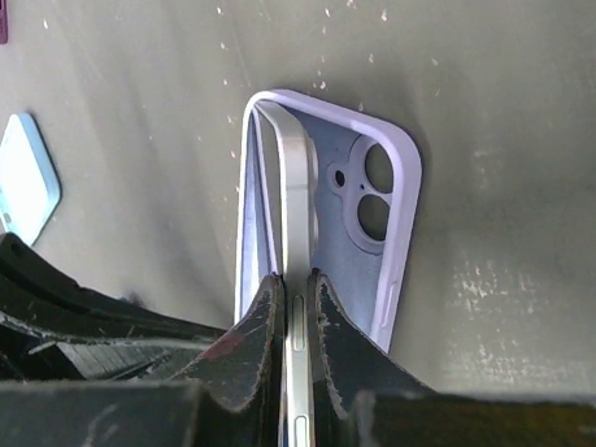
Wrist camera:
### The spot at 212,237 is how far from the camera? No need to be exact. Write numbers in words.
Twenty-five centimetres.

### Quick one: depth of the spot at 144,168? No need to be exact. Write numbers in words.
Twenty-eight centimetres.

### Tell me the distance between the camera and the spot at 220,320. No need to be exact. Write numbers in words.
Twenty-seven centimetres.

### Figure out whether the spot at 257,61 or the spot at 426,299 is nearer the camera.
The spot at 426,299.

### How far away does the spot at 530,265 sit from the point where this was shot? No need to be exact. Write numbers in words.
Fourteen centimetres.

### What's the camera's distance to the spot at 412,302? No need to be exact. Write numbers in words.
Seventeen centimetres.

### Distance of the spot at 257,61 relative to the spot at 144,168? No need to be exact. Write numbers in words.
Twelve centimetres.

### Compute the norm of the vector from the spot at 212,237 to the spot at 426,299. No need to be exact. Write numbers in words.
Twelve centimetres.

